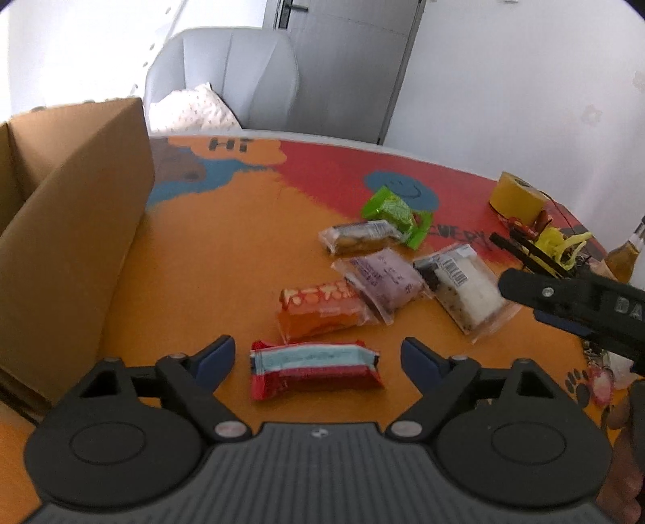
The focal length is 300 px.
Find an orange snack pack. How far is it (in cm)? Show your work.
Position in the image: (317, 310)
Edge pixels: (277, 318), (362, 299)
Size in the image = √((362 - 277)² + (318 - 299)²) = 87 px
Actual size ≈ 5.1 cm
Depth = focal length × actual size / size in the image = 300 × 5.1 / 87 = 17.6 cm
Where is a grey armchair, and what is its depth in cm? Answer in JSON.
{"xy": [249, 68], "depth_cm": 74.0}
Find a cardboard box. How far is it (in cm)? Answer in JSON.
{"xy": [77, 171], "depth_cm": 10.0}
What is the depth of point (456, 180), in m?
0.407
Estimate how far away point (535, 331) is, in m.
0.212
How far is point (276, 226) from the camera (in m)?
0.242
